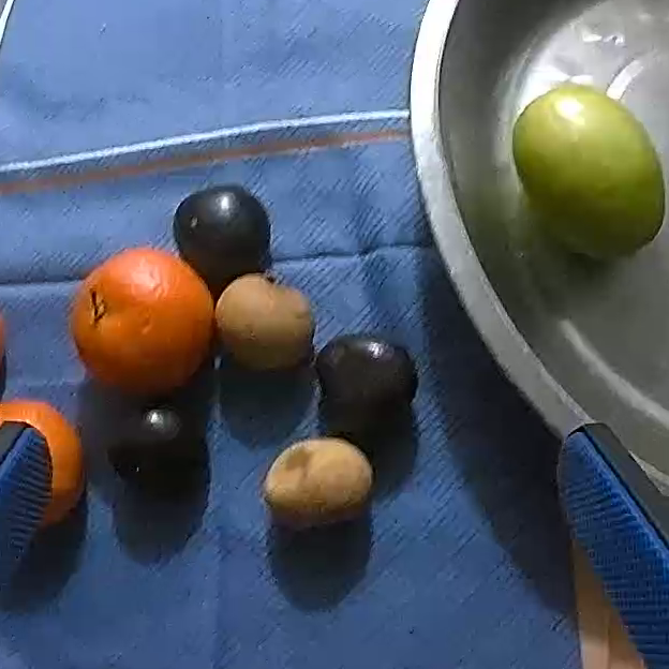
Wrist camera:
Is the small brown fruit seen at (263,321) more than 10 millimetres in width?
Yes
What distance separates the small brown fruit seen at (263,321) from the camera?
Approximately 168 millimetres
